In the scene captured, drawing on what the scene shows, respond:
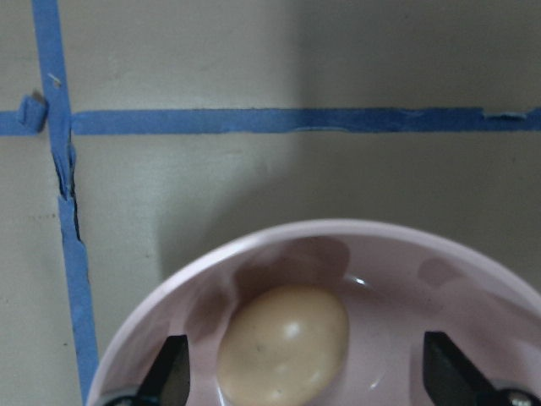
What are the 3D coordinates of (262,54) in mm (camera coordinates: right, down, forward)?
(-4, -60, 157)

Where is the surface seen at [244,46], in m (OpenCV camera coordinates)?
(-0.011, -0.063, 0.156)

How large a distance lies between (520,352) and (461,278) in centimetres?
3.6

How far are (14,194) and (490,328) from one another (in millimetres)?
209

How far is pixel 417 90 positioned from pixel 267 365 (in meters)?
0.127

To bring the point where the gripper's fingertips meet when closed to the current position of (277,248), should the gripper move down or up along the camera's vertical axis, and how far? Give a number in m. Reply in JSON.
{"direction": "up", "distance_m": 0.039}

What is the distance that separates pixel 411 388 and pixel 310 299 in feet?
0.222

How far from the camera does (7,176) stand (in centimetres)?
16.4

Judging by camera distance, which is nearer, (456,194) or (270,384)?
(270,384)

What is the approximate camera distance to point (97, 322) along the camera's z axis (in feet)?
0.587

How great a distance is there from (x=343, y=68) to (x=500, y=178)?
84 millimetres

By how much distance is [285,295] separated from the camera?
15.9 centimetres

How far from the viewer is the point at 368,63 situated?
0.524 feet

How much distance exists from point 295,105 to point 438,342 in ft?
0.342

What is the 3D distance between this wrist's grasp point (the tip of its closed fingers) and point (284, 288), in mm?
24

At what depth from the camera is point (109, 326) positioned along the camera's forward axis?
0.589 ft

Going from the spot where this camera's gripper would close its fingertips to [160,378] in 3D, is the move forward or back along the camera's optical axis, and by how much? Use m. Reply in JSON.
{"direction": "back", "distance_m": 0.043}

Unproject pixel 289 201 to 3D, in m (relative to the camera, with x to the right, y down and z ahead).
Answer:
(0.007, -0.001, 0.170)

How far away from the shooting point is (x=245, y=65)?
0.158m

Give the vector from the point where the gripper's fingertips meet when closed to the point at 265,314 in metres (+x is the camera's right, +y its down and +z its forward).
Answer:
(-0.015, -0.014, -0.004)

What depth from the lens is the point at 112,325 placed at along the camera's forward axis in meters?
0.179

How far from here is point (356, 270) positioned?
0.170m

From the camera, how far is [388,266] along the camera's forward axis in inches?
6.65
